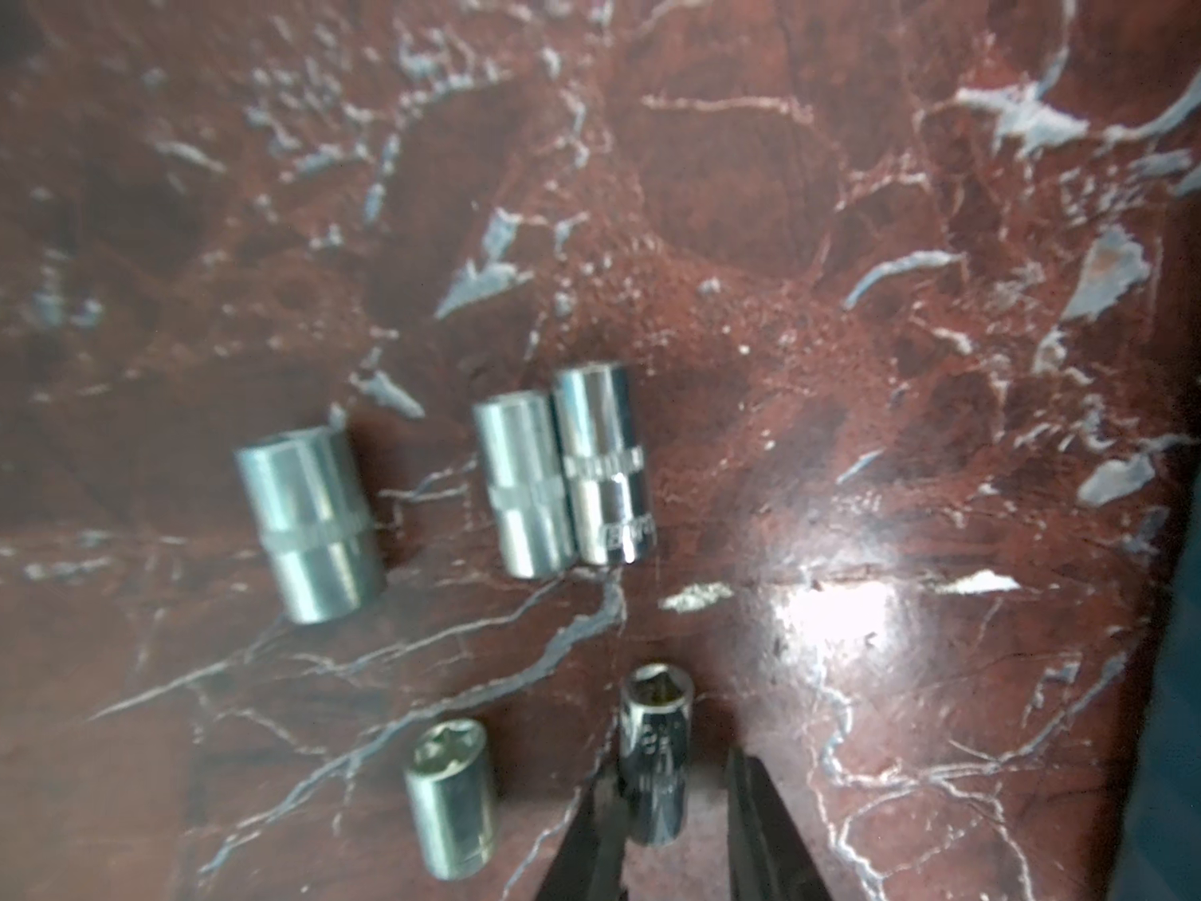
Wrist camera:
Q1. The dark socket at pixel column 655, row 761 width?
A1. 1.2 centimeters wide.

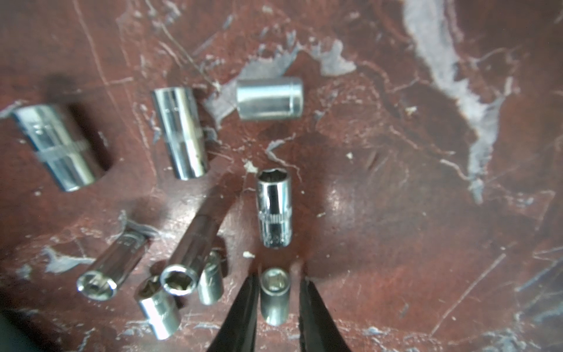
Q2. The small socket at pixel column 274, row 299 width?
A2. 1.3 centimeters wide.

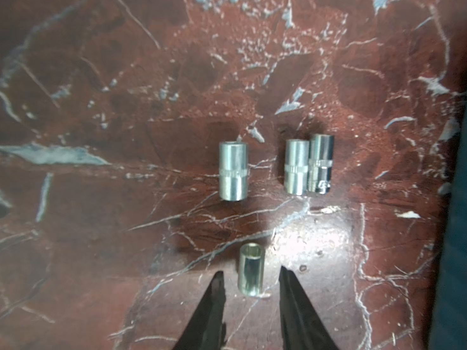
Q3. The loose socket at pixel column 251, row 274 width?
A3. 1.2 centimeters wide.

